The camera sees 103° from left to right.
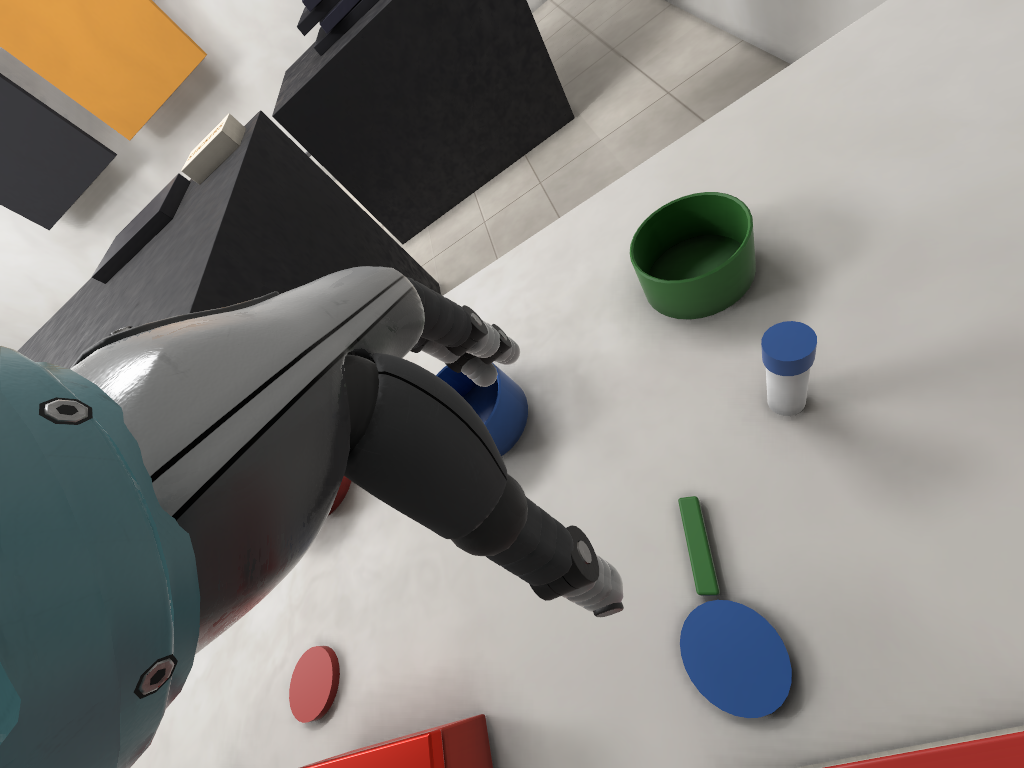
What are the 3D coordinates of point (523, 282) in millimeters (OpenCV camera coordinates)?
(13, -117, 469)

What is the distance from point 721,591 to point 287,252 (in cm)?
111.2

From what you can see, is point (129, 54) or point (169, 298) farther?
point (129, 54)

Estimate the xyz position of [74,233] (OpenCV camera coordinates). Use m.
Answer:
(-3.290, -1.132, 3.068)

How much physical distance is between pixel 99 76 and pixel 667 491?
145.74 inches

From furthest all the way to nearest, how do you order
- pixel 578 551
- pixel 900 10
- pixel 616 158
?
pixel 616 158, pixel 900 10, pixel 578 551

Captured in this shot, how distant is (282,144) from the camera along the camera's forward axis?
1.236 metres

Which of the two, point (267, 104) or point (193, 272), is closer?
point (193, 272)

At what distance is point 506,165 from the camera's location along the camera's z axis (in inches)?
78.36

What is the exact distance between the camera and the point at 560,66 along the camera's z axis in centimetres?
217.5

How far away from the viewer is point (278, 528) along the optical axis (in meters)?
0.061

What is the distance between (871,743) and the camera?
7.82 inches

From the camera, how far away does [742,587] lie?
249 millimetres

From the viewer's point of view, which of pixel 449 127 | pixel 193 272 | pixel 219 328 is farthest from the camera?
pixel 449 127

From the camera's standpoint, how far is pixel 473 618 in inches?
12.84

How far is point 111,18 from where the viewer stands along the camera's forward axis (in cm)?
217.8

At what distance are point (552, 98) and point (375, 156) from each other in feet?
2.718

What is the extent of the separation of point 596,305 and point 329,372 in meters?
0.355

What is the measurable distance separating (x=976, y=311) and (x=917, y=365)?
0.047 metres

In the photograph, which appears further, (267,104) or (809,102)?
(267,104)

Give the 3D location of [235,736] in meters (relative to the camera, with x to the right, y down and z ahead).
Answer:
(-0.267, 0.341, 0.394)

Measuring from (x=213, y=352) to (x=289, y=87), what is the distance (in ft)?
7.353

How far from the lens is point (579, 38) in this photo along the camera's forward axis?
2.204 m
